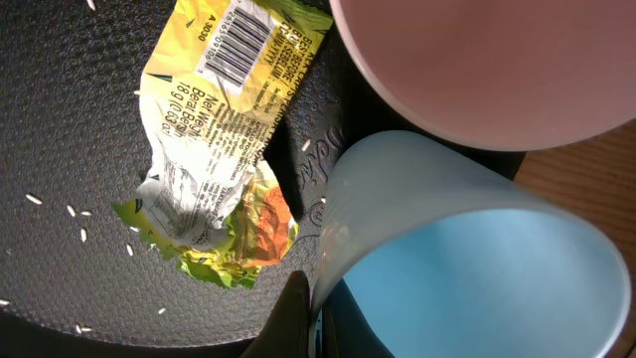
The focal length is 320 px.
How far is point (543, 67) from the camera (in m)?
0.084
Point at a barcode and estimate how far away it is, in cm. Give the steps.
Position in the image: (243, 39)
Opposite edges: (221, 36), (256, 58)
Size in pixels = sqrt((256 - 221)**2 + (58 - 36)**2) = 41 px
Real size ~ 1.4 cm
Distance from the camera = focal length * real size / size in pixels = 320 * 1.4 / 41 = 10.9 cm
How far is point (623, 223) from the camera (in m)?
0.167
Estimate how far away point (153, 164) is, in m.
0.142
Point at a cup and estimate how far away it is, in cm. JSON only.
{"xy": [487, 277], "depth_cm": 10.9}
